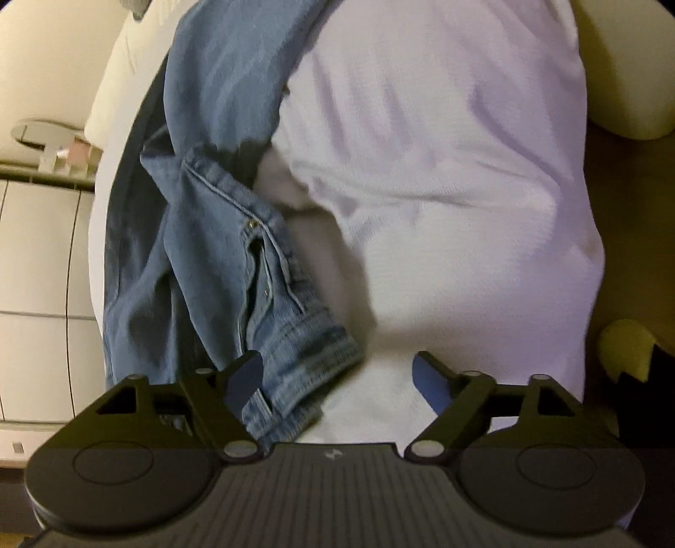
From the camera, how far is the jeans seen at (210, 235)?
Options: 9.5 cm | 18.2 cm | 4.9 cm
18.2 cm
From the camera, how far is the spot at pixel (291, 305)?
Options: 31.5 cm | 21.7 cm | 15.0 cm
15.0 cm
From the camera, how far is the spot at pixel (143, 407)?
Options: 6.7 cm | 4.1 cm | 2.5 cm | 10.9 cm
6.7 cm
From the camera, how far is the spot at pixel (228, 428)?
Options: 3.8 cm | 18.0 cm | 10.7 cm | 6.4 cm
6.4 cm
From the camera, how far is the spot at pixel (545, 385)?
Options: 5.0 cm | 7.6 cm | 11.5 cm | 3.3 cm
7.6 cm
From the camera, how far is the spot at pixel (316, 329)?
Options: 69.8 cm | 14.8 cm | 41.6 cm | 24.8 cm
14.8 cm
